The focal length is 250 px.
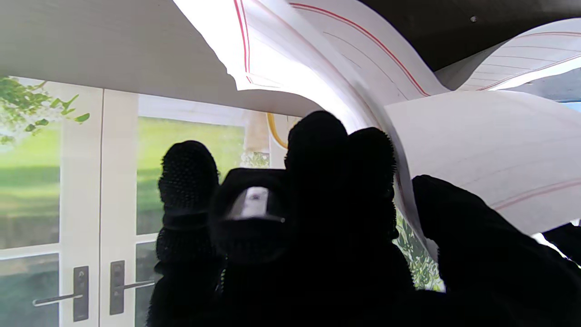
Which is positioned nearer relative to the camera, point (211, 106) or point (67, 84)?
point (67, 84)

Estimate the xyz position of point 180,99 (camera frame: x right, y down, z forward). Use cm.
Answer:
(-19.0, -10.1, 40.5)

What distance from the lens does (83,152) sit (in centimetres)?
33.7

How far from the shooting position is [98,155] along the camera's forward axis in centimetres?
34.5

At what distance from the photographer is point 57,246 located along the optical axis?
323mm

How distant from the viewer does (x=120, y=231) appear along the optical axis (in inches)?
14.06

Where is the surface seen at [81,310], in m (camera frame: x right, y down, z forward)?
(-0.292, 0.203, 0.332)

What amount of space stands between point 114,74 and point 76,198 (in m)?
0.18

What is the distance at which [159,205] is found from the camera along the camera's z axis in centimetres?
38.1

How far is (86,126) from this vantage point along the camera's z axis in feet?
1.11

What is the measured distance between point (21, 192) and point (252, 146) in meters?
0.32

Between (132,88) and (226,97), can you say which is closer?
(132,88)

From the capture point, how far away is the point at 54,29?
0.599 ft

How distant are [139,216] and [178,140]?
0.13 metres

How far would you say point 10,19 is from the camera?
166 mm

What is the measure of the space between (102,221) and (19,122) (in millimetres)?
158

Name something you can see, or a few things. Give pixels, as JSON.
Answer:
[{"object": "sheets", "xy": [476, 136]}]
